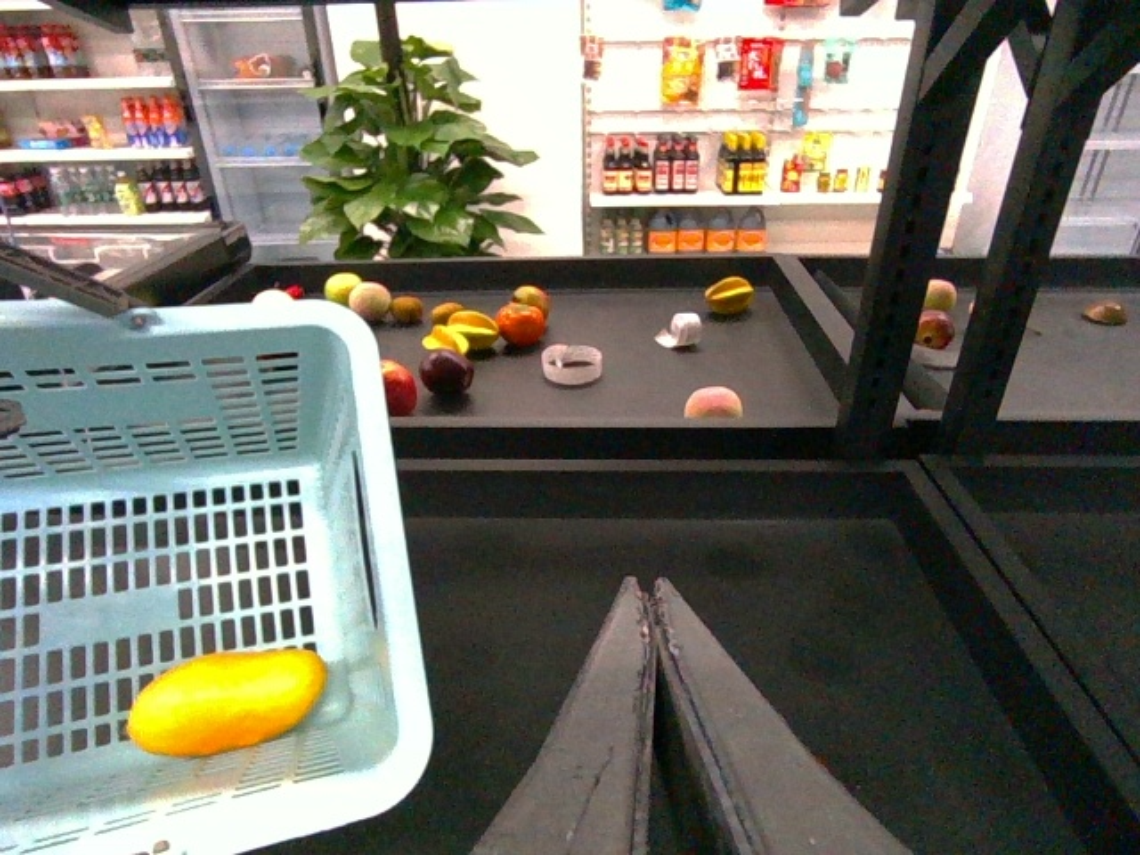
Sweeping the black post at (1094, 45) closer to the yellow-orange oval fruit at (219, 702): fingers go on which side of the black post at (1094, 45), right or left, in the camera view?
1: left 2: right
2
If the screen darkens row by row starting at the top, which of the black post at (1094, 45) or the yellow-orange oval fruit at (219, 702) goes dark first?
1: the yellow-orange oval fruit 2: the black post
2
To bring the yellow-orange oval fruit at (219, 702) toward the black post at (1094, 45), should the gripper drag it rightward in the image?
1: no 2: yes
2
